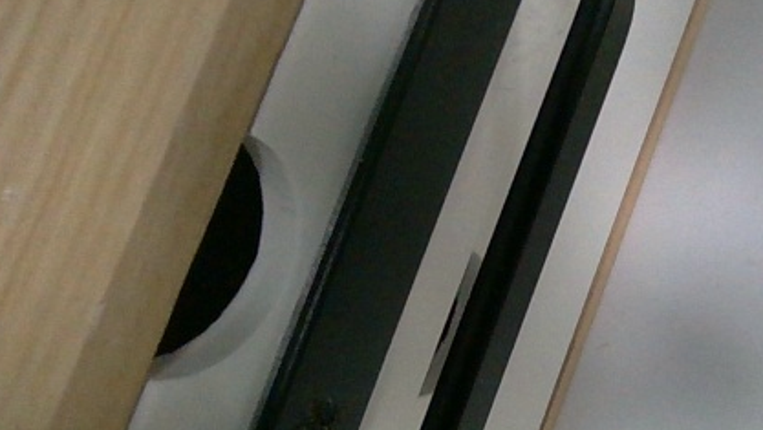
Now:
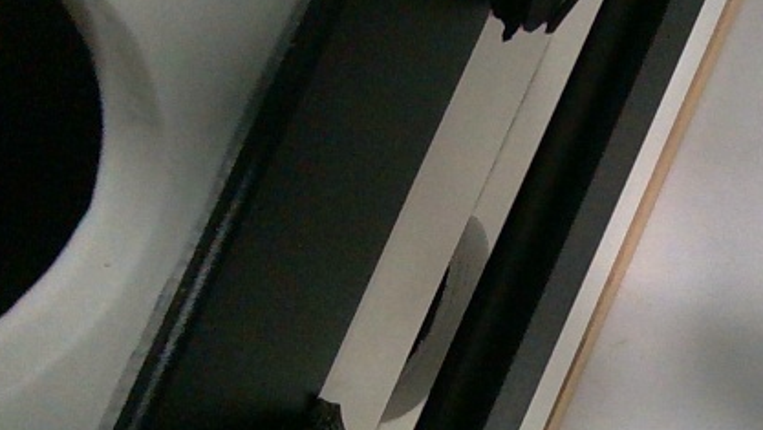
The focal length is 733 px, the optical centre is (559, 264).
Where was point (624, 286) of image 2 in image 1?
[605, 297]
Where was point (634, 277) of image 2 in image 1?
[612, 290]
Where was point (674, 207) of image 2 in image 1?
[642, 231]
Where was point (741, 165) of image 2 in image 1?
[694, 194]
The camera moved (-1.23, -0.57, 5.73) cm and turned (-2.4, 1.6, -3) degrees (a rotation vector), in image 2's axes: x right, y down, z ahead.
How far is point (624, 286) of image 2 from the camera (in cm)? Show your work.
In image 1: (605, 297)
Lens distortion: small
With the camera's turn undone = (605, 297) rotated by (2.4, -1.6, 3) degrees = (583, 268)
Shift in x = 583 − 624 = -41 px
Pixels from centre = 583 − 559 = 24 px
Depth = (focal length × move right − pixels from centre × move ahead) / shift = (733 × (-1.23) − 24 × 5.73) / (-41) = (-901.59 − 137.52) / (-41) = -1039.11 / (-41) = 25.3 cm
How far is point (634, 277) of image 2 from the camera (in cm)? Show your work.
In image 1: (612, 290)
Lens distortion: small
With the camera's turn undone = (612, 290) rotated by (2.4, -1.6, 3) degrees = (591, 261)
Shift in x = 591 − 634 = -43 px
Pixels from centre = 591 − 559 = 32 px
Depth = (focal length × move right − pixels from centre × move ahead) / shift = (733 × (-1.23) − 32 × 5.73) / (-43) = (-901.59 − 183.36) / (-43) = -1084.95 / (-43) = 25.2 cm
